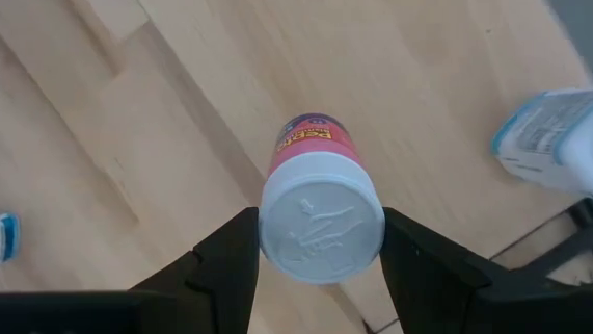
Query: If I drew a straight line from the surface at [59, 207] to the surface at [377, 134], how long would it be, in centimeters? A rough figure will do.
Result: 34
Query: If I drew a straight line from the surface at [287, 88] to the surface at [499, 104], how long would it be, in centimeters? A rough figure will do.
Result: 13
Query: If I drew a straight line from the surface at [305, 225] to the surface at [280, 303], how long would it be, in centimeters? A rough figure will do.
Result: 31
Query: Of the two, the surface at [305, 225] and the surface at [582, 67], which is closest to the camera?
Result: surface at [305, 225]
